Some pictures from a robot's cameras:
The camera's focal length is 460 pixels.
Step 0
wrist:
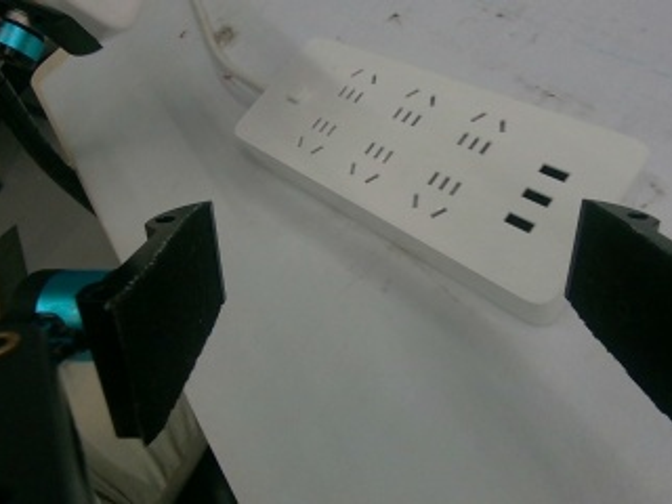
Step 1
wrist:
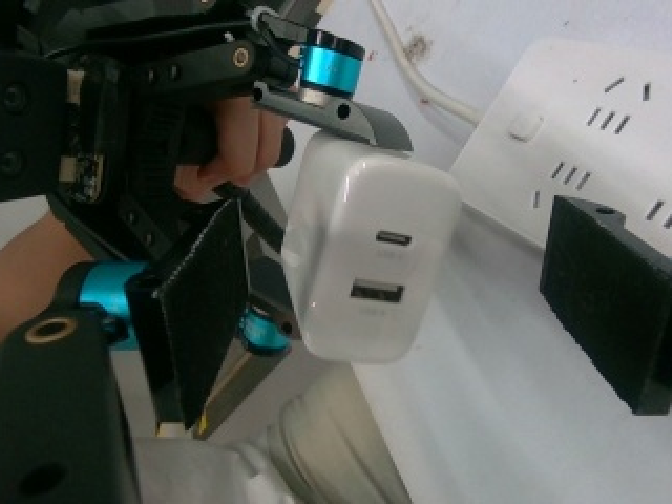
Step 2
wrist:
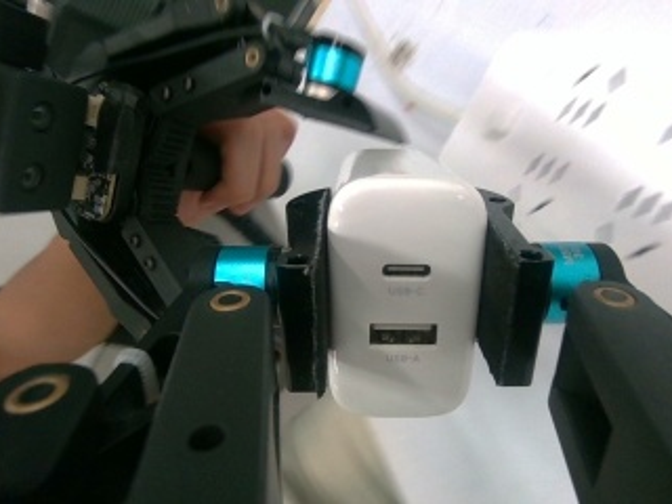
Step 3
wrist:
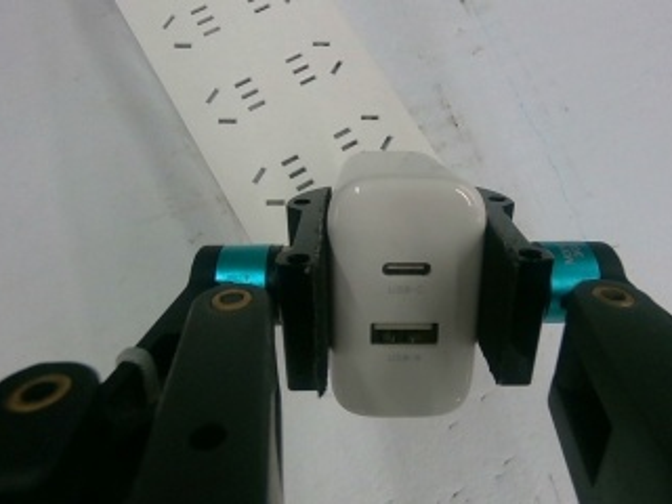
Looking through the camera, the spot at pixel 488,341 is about 3.7 inches away.
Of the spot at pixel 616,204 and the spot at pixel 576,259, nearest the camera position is the spot at pixel 576,259.
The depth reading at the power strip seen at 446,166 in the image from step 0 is 8.6 inches.
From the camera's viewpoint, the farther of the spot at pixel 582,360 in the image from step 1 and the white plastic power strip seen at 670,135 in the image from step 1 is the spot at pixel 582,360 in the image from step 1.
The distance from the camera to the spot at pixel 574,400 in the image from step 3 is 2.8 inches.
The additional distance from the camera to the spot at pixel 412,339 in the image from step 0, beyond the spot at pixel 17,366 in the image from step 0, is 6.1 inches.
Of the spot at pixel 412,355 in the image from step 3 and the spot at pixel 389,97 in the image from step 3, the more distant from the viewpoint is the spot at pixel 389,97 in the image from step 3.
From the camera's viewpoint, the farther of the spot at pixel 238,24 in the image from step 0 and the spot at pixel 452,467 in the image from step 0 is the spot at pixel 238,24 in the image from step 0.
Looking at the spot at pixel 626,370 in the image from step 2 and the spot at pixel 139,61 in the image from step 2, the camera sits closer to the spot at pixel 626,370 in the image from step 2.
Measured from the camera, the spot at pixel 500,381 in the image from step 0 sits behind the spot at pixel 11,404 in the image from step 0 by 5.4 inches.
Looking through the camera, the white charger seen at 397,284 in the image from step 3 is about 3.8 inches away.
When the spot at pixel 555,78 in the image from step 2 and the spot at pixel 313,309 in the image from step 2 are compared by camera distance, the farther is the spot at pixel 555,78 in the image from step 2.
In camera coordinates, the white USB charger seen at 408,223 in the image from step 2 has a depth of 3.7 inches.
